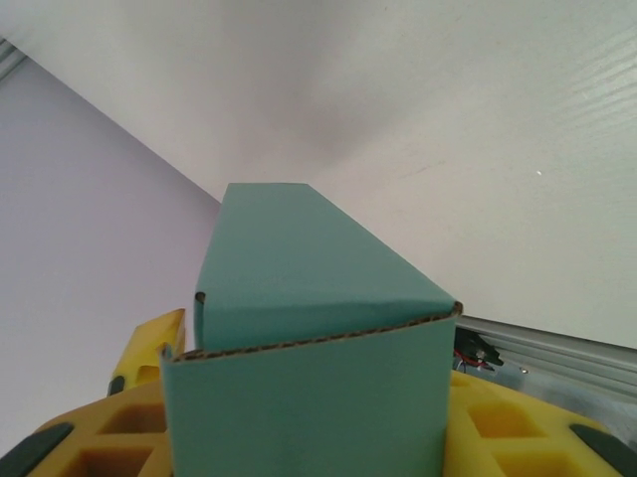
Is the spot at pixel (490, 247) more distant from the camera than 40 centimeters? Write 1 for yes and 0 for no.
0
How far into the scene is the spot at pixel (60, 295), counting from the camera? Round it. Reply in plain English.
Around 66 centimeters.
The spot at pixel (38, 301) and the spot at pixel (556, 27): distance? Round it. Reply in plain English.
Somewhere around 78 centimeters.
What's the distance from my viewpoint to the spot at pixel (556, 27)? Round it. Reply in plain English.
Approximately 12 centimeters.
The spot at pixel (265, 405) is how far from the camera? Round it. Reply in plain English.
Roughly 5 centimeters.
Estimate the true distance between the spot at pixel (490, 247) and the spot at pixel (60, 295). Round it. Reply in plain English.
The distance is about 69 centimeters.
Let me know the depth of the spot at pixel (560, 232). Round it. Reply in plain English.
Its depth is about 21 centimeters.
